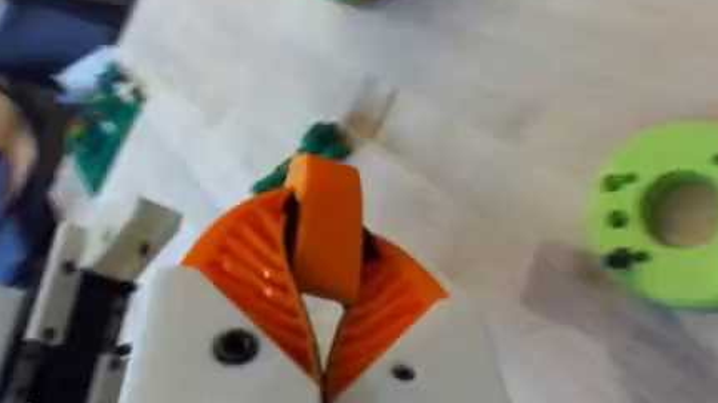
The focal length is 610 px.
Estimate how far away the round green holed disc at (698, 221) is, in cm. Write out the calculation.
Real size ~ 8.6 cm
Edges: (698, 122), (698, 307)
Size in the image = 307 - 122 = 185 px
Depth = focal length * real size / size in the image = 610 * 8.6 / 185 = 28.4 cm
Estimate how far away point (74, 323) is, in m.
0.361
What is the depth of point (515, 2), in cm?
40.8
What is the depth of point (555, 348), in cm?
32.3
